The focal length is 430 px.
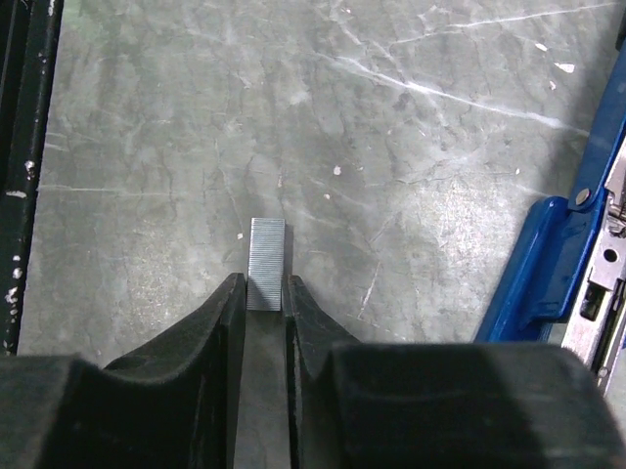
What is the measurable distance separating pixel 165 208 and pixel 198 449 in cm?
11.1

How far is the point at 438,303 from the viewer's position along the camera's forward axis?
15.5cm

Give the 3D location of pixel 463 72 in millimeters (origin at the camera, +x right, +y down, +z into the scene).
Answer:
(60, -65, 174)

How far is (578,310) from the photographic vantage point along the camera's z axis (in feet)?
0.425

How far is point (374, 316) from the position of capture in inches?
6.03

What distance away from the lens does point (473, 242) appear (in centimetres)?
16.0

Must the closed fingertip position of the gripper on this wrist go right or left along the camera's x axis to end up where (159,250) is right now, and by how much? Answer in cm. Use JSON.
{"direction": "left", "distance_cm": 4.0}

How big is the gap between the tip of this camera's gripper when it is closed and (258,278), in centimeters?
0.4

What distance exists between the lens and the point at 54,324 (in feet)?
0.485

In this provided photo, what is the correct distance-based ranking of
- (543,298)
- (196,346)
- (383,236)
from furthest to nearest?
1. (383,236)
2. (543,298)
3. (196,346)

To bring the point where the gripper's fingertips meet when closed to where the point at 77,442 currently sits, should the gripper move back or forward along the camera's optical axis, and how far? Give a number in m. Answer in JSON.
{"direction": "back", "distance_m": 0.115}

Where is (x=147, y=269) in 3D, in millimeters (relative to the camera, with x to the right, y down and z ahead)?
(-62, 13, 153)

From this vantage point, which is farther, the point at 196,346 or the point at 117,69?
the point at 117,69

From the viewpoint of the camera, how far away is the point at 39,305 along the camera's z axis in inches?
5.87

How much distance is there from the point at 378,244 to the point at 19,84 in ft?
0.522

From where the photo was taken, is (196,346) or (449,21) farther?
(449,21)

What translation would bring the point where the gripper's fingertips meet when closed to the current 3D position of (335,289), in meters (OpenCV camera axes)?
(0.025, 0.002, 0.006)

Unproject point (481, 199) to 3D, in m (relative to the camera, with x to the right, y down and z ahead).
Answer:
(0.063, -0.013, 0.163)

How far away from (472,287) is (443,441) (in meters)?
0.135

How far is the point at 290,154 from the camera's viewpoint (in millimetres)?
165

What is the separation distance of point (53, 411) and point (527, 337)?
0.466 ft

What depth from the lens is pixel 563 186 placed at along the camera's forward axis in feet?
0.543

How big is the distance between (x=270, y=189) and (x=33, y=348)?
10.4 centimetres

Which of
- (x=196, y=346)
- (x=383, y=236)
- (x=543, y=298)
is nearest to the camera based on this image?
(x=196, y=346)

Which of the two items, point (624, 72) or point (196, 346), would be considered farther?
point (624, 72)

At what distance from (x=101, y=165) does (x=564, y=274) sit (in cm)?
16.7

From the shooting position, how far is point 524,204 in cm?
16.4
